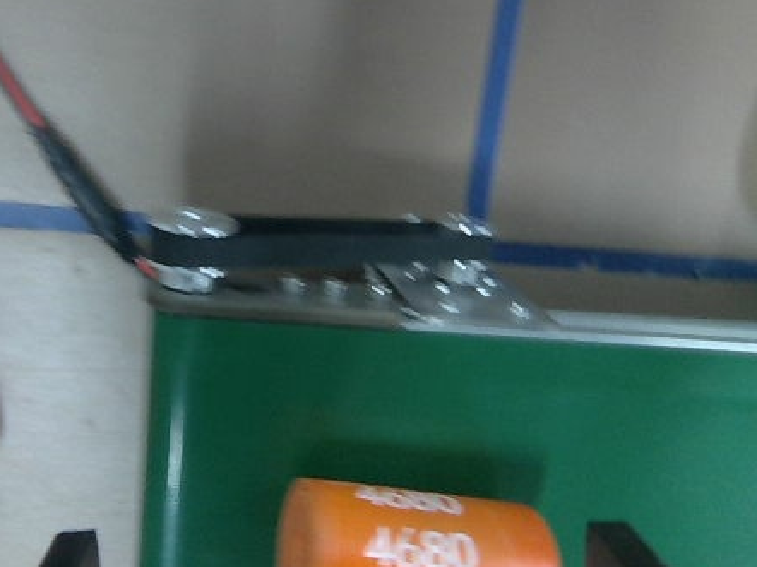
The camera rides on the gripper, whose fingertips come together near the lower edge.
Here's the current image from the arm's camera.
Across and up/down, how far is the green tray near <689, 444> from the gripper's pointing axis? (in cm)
13.7 cm right and 2.4 cm down.

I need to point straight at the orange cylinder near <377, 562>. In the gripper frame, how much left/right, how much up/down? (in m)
0.019 m right and 0.044 m down.

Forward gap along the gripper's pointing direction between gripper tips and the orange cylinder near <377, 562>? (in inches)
Around 3.0 in.

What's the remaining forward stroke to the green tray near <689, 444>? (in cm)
Around 12.5 cm.

